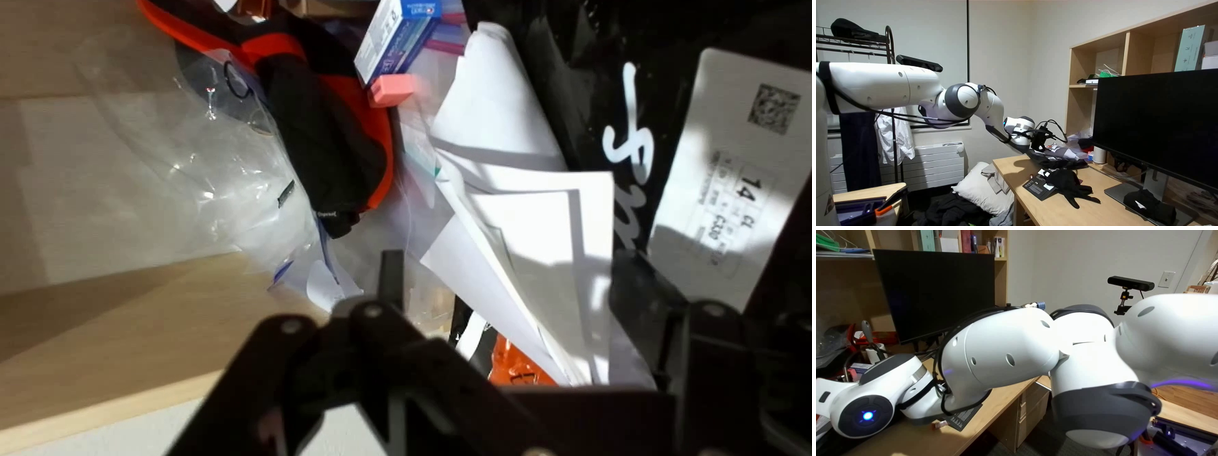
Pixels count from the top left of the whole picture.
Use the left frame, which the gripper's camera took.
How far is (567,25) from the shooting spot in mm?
224

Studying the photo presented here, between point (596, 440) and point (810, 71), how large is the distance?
0.129 metres

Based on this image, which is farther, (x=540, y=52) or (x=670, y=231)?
(x=540, y=52)

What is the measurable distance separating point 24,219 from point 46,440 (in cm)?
27.1

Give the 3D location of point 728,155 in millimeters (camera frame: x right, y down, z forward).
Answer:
(110, -25, 169)

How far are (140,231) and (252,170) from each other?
14.0cm

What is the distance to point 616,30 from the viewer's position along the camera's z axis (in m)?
0.199

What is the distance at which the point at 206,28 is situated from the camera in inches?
15.38

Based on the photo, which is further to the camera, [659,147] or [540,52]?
[540,52]

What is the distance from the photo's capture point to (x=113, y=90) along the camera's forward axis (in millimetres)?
445

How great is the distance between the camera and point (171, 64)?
18.62 inches

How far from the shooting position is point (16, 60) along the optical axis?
0.457m

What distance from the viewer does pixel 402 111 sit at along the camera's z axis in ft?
1.427

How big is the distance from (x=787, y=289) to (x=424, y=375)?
0.141 meters

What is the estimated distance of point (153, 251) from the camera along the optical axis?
56.3cm

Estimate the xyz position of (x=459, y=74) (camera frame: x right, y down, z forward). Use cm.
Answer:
(2.9, -8.4, 27.3)

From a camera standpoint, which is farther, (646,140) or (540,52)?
(540,52)
